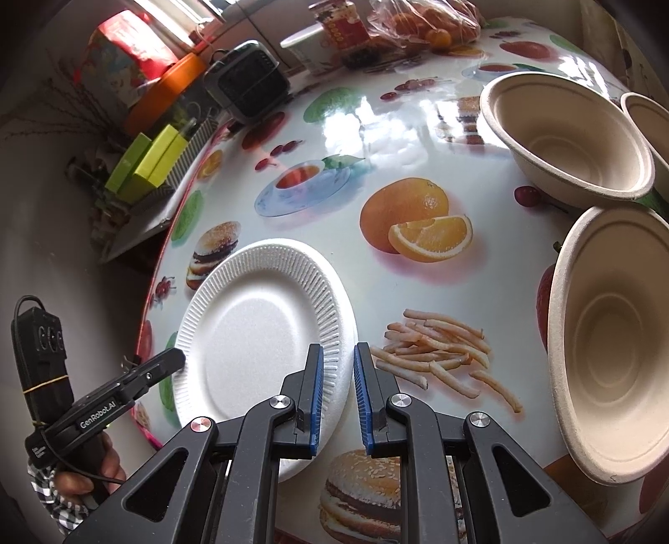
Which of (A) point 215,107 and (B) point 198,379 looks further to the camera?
(A) point 215,107

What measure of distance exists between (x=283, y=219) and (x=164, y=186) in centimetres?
40.8

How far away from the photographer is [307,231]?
207 mm

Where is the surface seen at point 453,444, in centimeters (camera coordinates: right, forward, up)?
(3.8, 6.4, -5.1)

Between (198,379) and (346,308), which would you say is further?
(198,379)

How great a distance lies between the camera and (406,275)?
0.505 feet

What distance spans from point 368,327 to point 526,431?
114mm

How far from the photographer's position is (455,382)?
0.119 metres

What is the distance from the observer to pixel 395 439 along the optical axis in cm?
6.7

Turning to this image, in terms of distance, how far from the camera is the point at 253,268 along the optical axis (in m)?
0.193

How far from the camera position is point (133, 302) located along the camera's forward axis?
0.896m

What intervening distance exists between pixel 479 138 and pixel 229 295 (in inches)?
9.71

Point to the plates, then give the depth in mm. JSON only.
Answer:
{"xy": [259, 339], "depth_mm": 175}

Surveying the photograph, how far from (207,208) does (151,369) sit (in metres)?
0.240

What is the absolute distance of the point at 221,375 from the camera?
0.592 feet

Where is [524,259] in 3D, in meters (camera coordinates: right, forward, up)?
(0.112, 0.121, 0.015)

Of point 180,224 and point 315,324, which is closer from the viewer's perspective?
point 315,324

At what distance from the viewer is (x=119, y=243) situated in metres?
0.633
